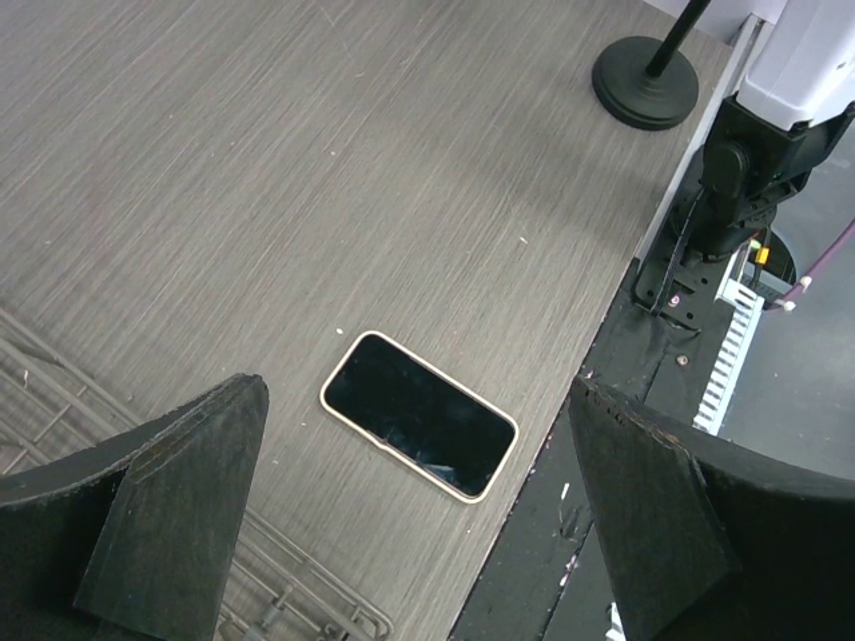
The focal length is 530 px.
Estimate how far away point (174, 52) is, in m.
0.500
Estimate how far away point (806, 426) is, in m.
0.452
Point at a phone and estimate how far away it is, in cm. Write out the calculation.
Position in the image: (384, 393)
Opposite edges: (339, 363), (500, 468)
Span in the image = sqrt((500 - 339)^2 + (468 - 363)^2) = 192 px
Physical span ≈ 15.0 cm
Depth = focal length * physical span / span in the image = 530 * 15.0 / 192 = 41.4 cm
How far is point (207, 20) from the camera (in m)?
0.516
